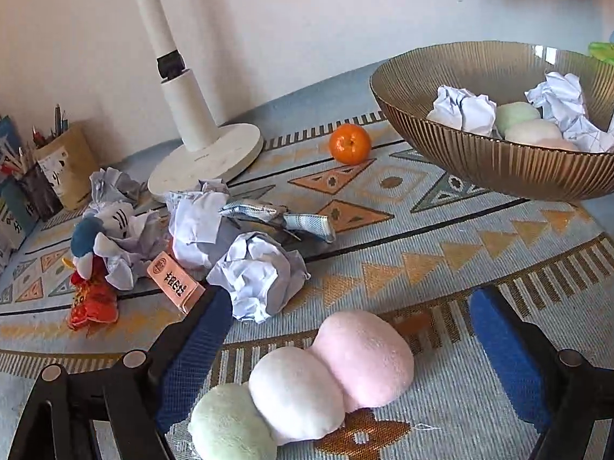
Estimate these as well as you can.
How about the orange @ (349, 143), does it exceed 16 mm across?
Yes

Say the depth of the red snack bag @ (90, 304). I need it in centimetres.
The depth is 19.9 cm.

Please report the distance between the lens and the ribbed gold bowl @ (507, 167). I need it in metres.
Approximately 0.160 m.

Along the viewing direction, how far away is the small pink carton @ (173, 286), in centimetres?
The small pink carton @ (173, 286) sits about 17.3 cm away.

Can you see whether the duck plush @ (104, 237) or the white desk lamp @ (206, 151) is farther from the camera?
The white desk lamp is further away.

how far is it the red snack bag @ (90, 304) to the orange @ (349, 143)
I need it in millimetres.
My estimate is 268 mm.

